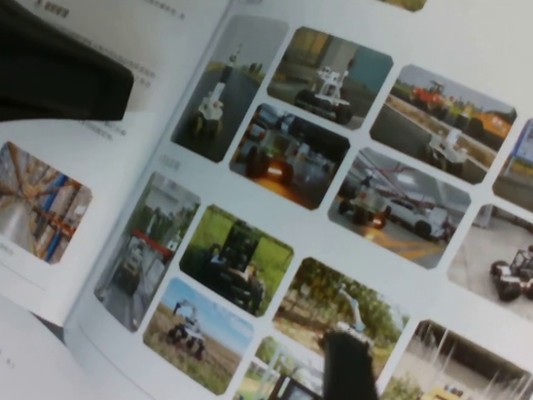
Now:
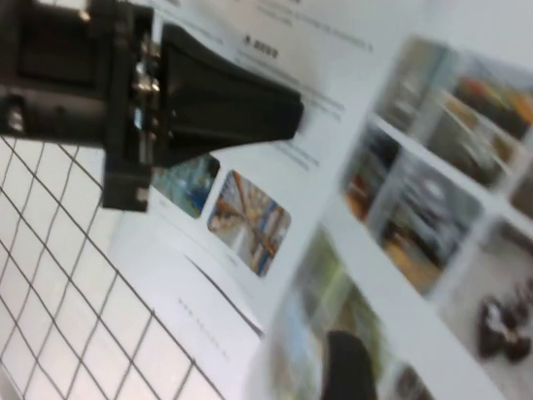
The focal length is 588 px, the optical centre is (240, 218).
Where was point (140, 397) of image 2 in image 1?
out of view
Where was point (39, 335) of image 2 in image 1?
out of view
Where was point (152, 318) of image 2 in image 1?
out of view
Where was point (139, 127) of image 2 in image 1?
out of view
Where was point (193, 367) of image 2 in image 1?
out of view
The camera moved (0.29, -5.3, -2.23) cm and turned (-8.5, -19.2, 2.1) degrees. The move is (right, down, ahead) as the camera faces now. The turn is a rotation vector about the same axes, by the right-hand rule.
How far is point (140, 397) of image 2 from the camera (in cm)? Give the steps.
Match in image 1: out of view, so can't triangulate
Depth ≈ 40.2 cm
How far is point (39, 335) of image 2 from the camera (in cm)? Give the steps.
Match in image 1: out of view, so can't triangulate
Depth ≈ 50.1 cm
